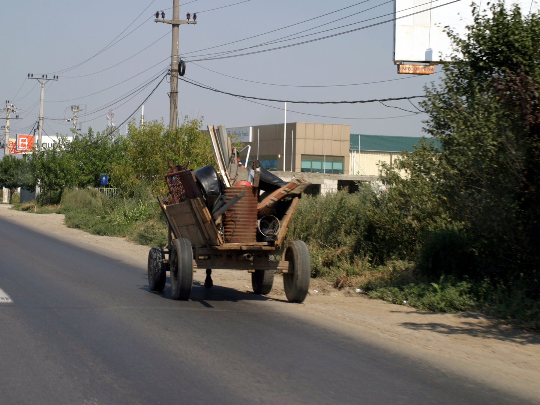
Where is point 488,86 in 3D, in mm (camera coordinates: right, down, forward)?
(3578, -1905, 9215)

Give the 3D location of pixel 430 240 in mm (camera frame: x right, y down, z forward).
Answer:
(2995, 718, 10511)

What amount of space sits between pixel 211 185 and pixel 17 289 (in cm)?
367

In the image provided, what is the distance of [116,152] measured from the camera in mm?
45149

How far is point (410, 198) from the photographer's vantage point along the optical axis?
1156 cm

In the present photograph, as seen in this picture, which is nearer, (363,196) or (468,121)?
(468,121)

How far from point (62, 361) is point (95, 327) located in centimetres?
141

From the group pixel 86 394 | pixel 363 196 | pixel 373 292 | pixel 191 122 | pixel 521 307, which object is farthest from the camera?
pixel 191 122

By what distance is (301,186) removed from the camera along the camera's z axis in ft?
28.5

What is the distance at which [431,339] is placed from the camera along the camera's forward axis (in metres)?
6.96

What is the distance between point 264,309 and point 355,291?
2711 mm

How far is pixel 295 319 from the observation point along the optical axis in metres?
7.71

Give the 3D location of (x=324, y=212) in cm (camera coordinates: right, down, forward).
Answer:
(132, 23, 1369)

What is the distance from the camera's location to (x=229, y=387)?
4.77m

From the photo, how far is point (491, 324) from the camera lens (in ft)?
25.4

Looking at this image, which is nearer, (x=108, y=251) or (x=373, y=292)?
(x=373, y=292)

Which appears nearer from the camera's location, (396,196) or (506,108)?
(506,108)

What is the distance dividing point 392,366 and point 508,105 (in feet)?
15.7

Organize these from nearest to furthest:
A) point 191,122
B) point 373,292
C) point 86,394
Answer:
point 86,394 < point 373,292 < point 191,122

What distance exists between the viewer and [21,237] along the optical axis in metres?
19.0

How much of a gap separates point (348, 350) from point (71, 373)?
2901 mm

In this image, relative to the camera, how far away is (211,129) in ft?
33.0

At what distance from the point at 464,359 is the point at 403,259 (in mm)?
5935
